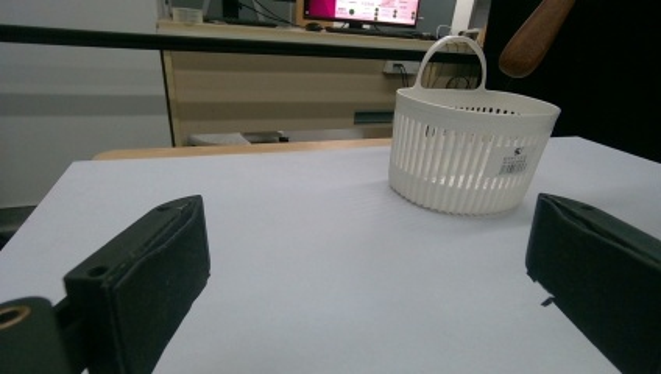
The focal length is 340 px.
Input: Compute the depth of the spot at pixel (474, 214) in camera coordinates.
[1] 27.8 inches
[2] 5.9 inches
[3] 12.8 inches
[4] 60.7 inches
Output: [3]
Input: So how far is the spot at pixel (233, 30) from the spot at pixel (474, 214)?
[1] 85.1 inches
[2] 47.5 inches
Output: [2]
Input: Can you measure the spot at pixel (398, 306) to the spot at pixel (374, 190)?
[1] 4.7 inches
[2] 6.6 inches
Output: [2]
Input: What depth would a depth sensor at the camera report for the spot at pixel (417, 167)?
[1] 12.8 inches
[2] 22.1 inches
Output: [1]
Input: How far does the camera sit from the spot at pixel (253, 172)?
[1] 7.5 inches
[2] 30.7 inches
[3] 15.2 inches
Output: [3]
Input: Camera distance of the spot at pixel (398, 306)?
[1] 8.5 inches
[2] 4.3 inches
[3] 1.1 inches
[4] 2.2 inches
Output: [1]
Input: Now determine: the spot at pixel (233, 30) or the spot at pixel (306, 120), which is farther from the camera?
[1] the spot at pixel (306, 120)
[2] the spot at pixel (233, 30)
Output: [1]
